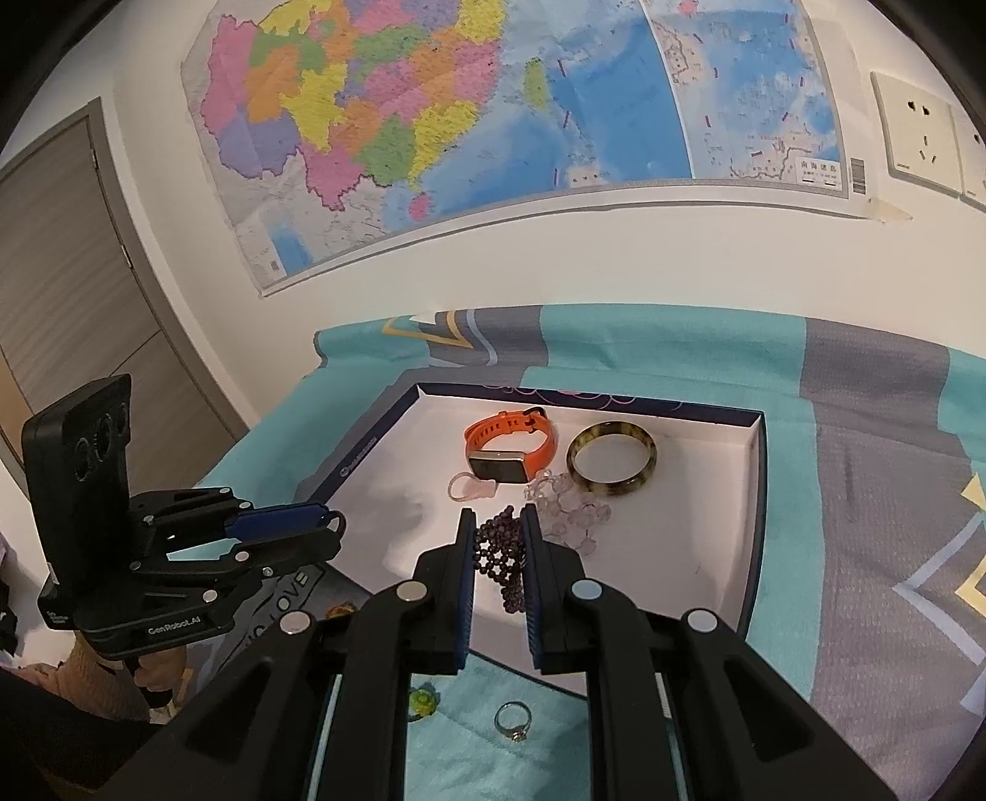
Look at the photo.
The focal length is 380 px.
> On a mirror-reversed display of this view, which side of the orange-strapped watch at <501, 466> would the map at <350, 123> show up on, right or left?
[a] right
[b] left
[a] right
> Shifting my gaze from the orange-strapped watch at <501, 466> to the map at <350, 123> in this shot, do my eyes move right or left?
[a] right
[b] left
[b] left
